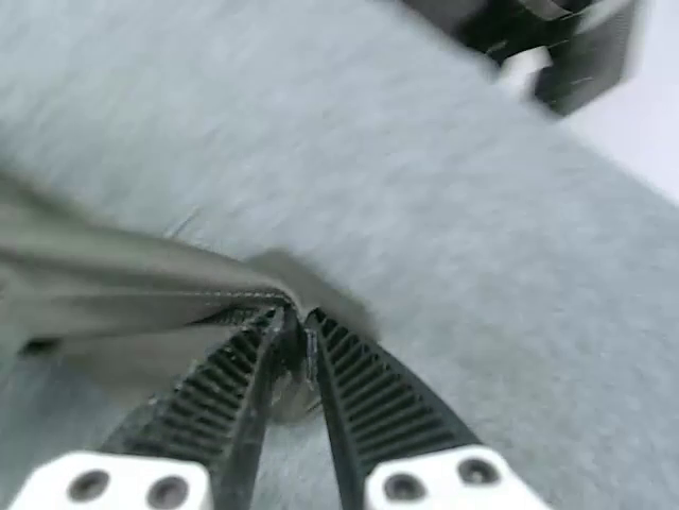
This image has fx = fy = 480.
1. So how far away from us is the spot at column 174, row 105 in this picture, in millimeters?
The spot at column 174, row 105 sits about 365 mm away.
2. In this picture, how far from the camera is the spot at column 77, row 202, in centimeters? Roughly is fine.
The spot at column 77, row 202 sits about 33 cm away.
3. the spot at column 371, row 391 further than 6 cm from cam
yes
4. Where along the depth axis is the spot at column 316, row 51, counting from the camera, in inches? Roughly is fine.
Estimated at 16 in.
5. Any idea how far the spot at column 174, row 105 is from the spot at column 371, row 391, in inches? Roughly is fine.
Estimated: 13 in.
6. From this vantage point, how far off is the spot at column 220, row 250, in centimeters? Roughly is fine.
Somewhere near 35 cm.
